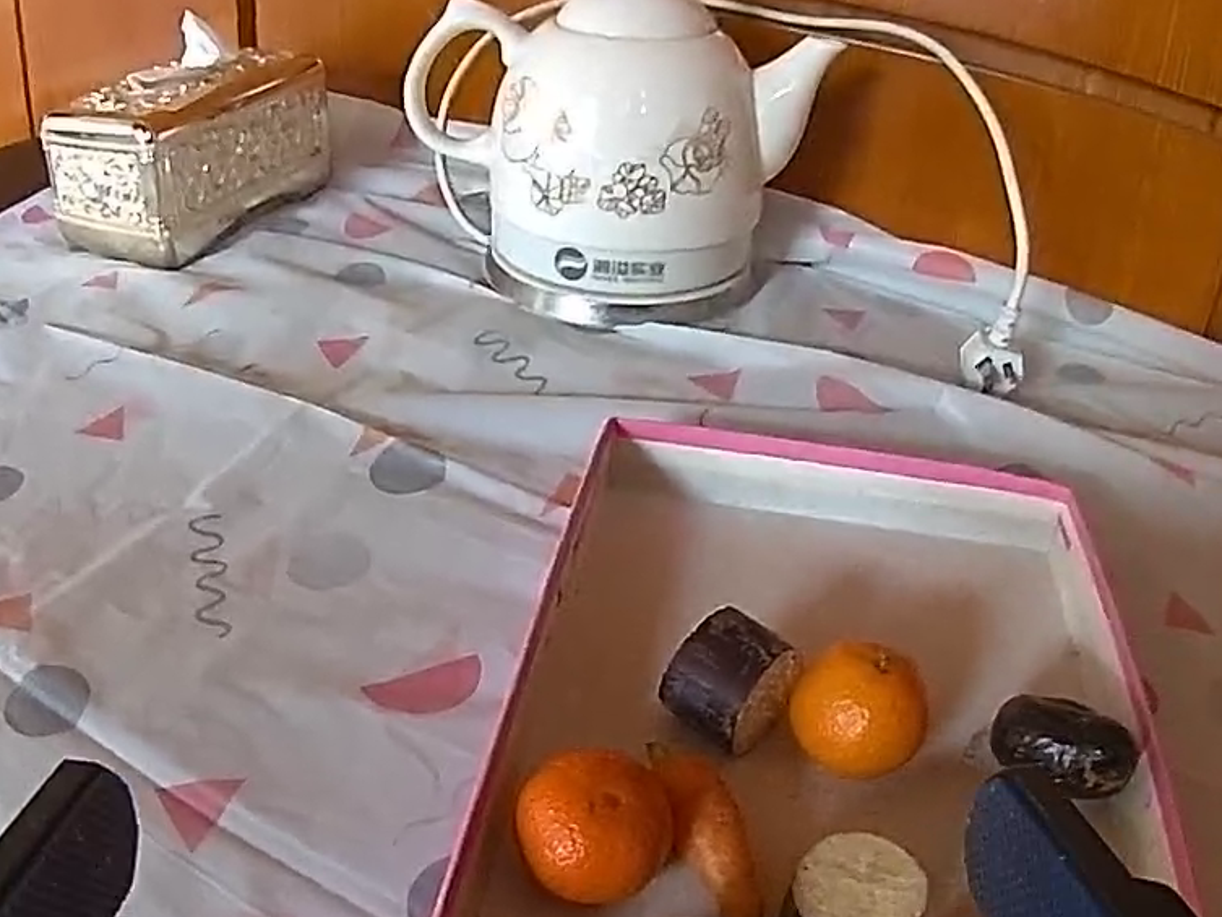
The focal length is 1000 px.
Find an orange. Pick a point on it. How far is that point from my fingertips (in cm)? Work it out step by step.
Where the fingertips would meet: at (546, 733), depth ≈ 13.1 cm
Orange: at (588, 820), depth ≈ 22.1 cm
Forward = object depth - fingertip depth = 22.1 - 13.1 = 9.0 cm
Right of the fingertips ≈ 0.9 cm
Down from the fingertips ≈ 4.5 cm
Distance = √(forward² + right² + down²) = √(9.0² + 0.9² + 4.5²) = 10.1 cm
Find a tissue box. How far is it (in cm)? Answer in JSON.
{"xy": [172, 153], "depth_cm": 53.5}
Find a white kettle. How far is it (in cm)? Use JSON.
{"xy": [633, 138], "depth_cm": 45.9}
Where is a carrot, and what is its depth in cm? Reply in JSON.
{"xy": [714, 843], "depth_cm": 23.6}
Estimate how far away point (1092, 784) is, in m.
0.238
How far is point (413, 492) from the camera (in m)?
0.384
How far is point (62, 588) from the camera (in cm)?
32.8
